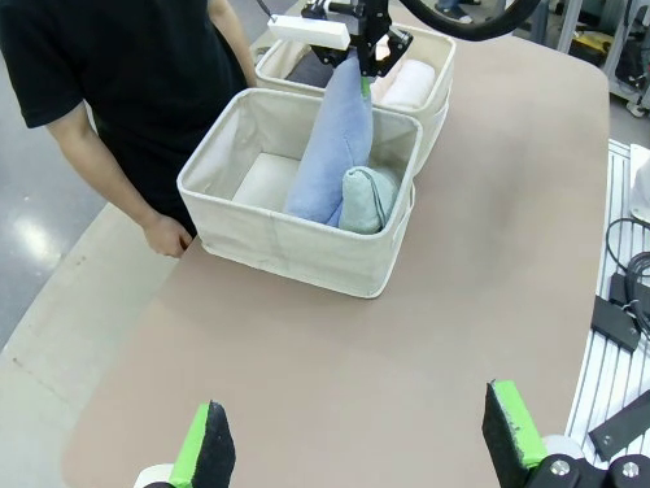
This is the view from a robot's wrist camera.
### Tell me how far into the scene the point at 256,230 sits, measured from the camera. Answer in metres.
0.589

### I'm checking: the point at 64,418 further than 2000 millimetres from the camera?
No

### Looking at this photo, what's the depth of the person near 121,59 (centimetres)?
64.6

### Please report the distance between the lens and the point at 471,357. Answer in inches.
22.9

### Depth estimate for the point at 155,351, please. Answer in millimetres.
605

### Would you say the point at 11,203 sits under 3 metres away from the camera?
Yes

